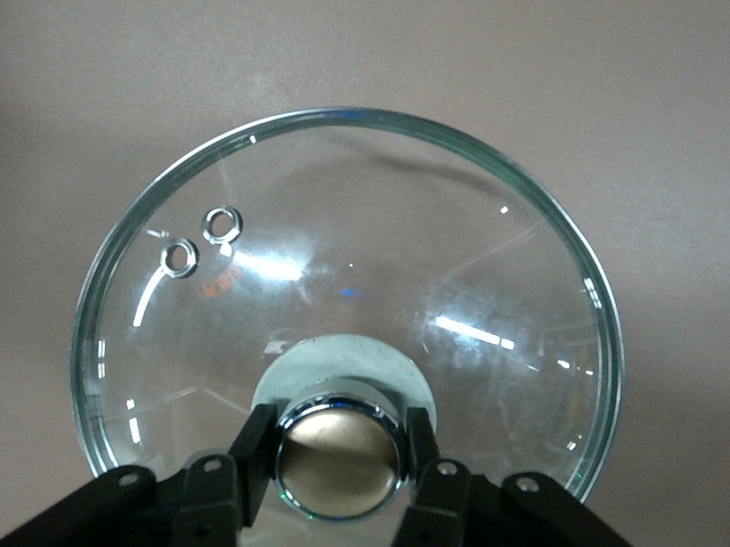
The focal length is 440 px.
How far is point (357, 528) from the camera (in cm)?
22.9
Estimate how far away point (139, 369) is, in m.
0.219
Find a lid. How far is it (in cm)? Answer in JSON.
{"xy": [480, 245], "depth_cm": 22.8}
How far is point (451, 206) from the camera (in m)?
0.225
